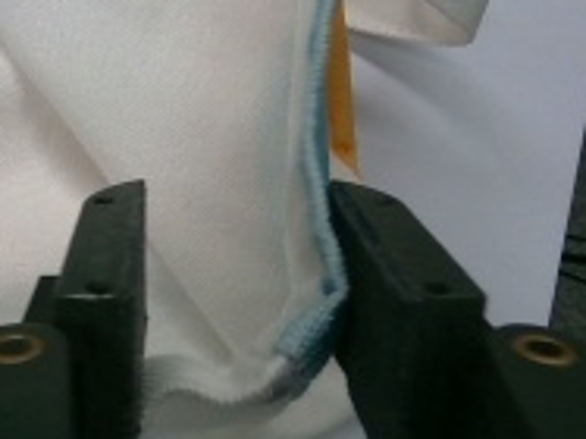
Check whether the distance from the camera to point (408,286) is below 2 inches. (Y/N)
N
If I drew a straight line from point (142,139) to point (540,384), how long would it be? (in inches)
4.0 inches
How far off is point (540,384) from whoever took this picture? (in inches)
2.7 inches
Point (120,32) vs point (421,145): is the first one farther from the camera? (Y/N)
N
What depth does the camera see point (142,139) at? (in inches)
5.8 inches
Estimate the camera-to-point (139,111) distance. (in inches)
6.0 inches
